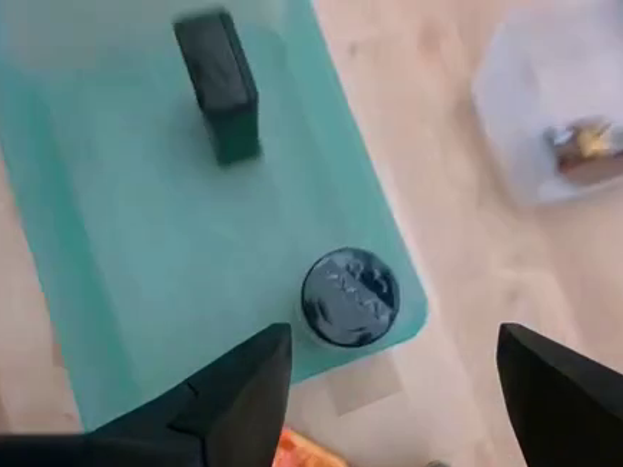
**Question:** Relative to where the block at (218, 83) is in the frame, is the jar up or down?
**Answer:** Down

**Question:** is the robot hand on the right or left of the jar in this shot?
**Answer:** Right

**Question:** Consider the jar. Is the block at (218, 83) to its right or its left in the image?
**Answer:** Left

